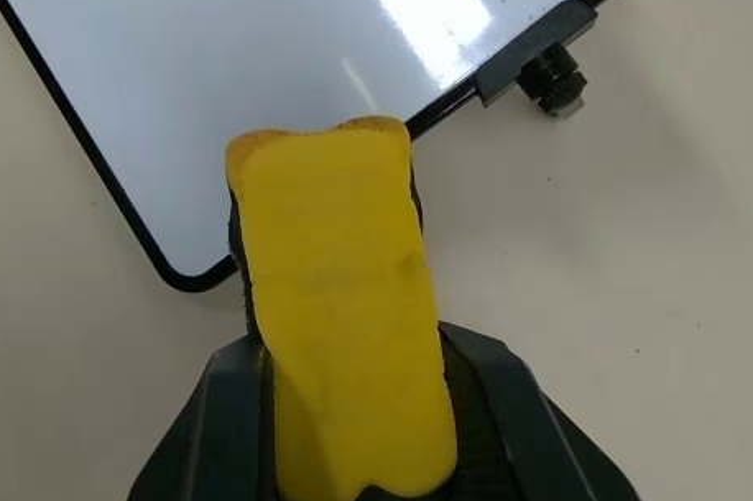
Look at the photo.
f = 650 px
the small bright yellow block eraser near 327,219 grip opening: 2.4 centimeters.
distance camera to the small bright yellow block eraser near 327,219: 9.4 centimeters.
